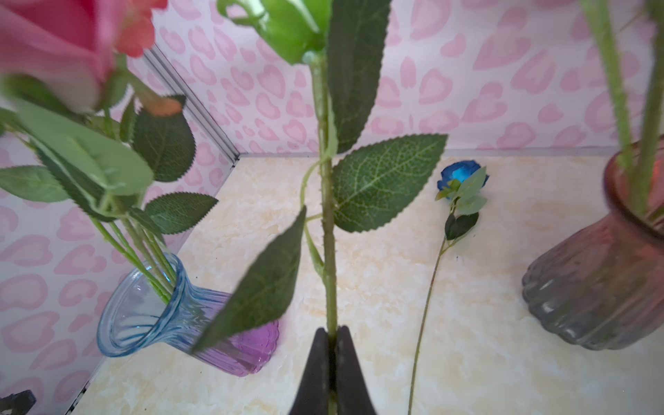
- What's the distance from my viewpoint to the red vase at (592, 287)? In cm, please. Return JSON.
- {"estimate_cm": 21.4}
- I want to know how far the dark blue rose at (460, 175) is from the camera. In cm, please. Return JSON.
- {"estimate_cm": 38.9}
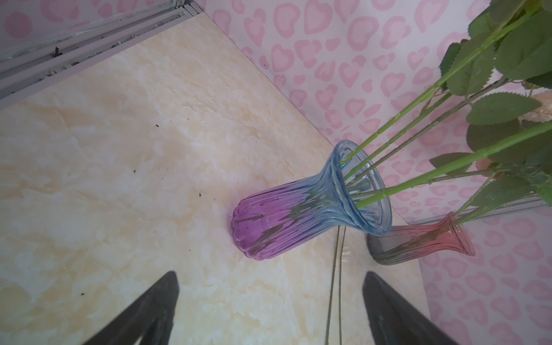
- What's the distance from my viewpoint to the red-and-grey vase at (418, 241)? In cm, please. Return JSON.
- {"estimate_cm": 50.1}
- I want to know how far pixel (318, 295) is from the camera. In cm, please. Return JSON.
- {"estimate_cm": 39.5}
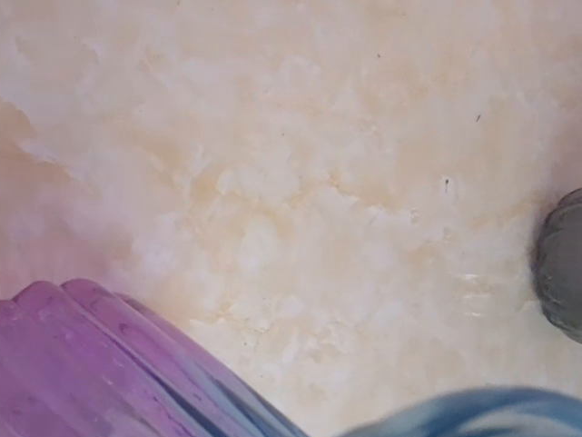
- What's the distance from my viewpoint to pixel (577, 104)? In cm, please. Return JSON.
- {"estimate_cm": 47.6}
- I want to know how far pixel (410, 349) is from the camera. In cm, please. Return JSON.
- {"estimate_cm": 38.0}
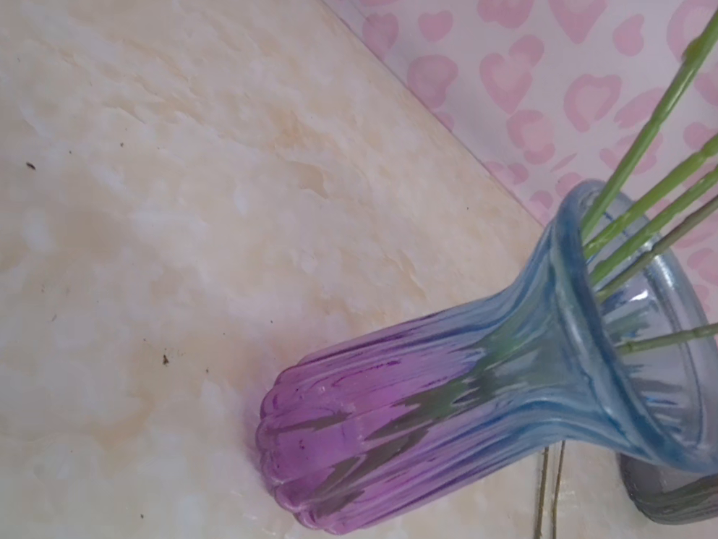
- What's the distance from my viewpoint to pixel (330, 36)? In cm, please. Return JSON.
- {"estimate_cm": 53.7}
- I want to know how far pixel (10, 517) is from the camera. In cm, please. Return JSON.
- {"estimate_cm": 20.5}
